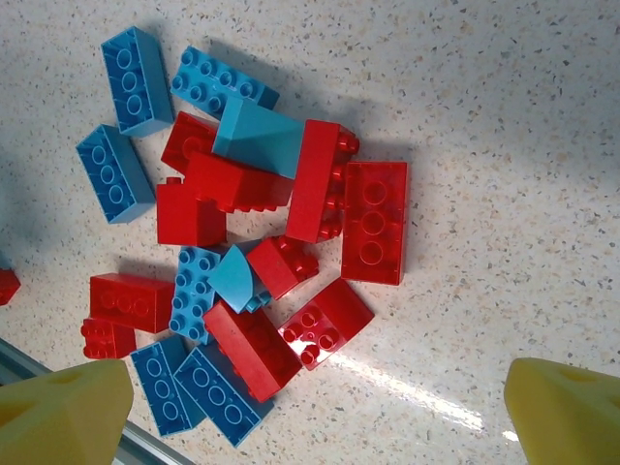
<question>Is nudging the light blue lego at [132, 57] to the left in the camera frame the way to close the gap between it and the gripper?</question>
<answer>No</answer>
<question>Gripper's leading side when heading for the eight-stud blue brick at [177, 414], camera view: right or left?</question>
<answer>Left</answer>
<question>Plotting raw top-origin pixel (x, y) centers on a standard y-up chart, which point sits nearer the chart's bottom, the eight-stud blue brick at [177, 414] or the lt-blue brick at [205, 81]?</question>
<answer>The lt-blue brick</answer>
